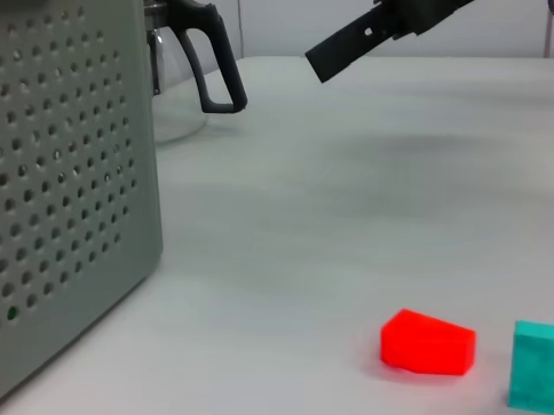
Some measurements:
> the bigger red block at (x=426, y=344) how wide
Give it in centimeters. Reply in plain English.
2.3 cm, roughly.
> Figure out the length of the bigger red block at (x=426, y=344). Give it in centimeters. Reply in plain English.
About 3.7 cm, I think.
